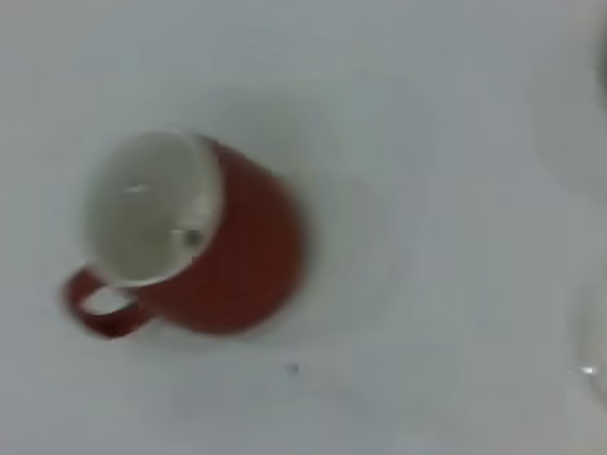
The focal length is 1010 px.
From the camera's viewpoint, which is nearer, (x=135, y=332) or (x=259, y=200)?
(x=259, y=200)

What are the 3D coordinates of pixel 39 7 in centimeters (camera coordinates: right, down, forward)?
(-16.7, -13.9, 64.0)

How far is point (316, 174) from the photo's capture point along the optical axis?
517mm

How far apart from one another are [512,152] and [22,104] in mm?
314

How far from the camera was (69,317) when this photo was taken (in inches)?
22.38

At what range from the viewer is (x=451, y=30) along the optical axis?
501mm

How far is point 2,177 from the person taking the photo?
61.9 centimetres

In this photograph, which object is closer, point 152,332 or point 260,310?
point 260,310

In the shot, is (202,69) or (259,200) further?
(202,69)

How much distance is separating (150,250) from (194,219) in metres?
0.040

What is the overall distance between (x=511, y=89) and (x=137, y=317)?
21.4 centimetres

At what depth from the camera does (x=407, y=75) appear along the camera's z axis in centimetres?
50.6

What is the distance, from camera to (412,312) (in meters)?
0.476

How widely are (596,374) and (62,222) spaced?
0.312 meters

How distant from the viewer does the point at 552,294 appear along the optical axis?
0.449m

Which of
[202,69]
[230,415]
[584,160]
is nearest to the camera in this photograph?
[584,160]

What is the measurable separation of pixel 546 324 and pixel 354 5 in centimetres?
19.3

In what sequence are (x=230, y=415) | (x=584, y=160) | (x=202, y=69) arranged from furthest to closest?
(x=202, y=69) → (x=230, y=415) → (x=584, y=160)

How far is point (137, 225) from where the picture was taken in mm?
481

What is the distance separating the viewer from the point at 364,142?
0.509 meters

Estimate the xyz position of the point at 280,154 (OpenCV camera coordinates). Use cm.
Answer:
(-1.2, -3.8, 52.9)

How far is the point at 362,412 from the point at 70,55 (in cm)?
29.3

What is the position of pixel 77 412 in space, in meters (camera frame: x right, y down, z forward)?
(-0.124, 0.102, 0.549)
